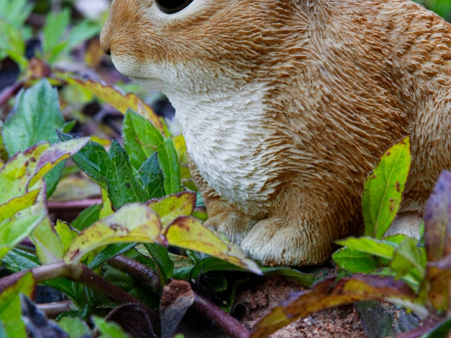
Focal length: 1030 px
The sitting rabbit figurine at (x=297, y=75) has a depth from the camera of 15.4in.
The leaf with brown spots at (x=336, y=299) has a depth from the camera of 13.3in.
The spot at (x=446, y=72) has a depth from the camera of 16.4in.
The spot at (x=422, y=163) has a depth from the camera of 15.8in.
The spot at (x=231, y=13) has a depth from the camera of 15.5in.
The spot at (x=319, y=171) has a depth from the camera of 15.2in.
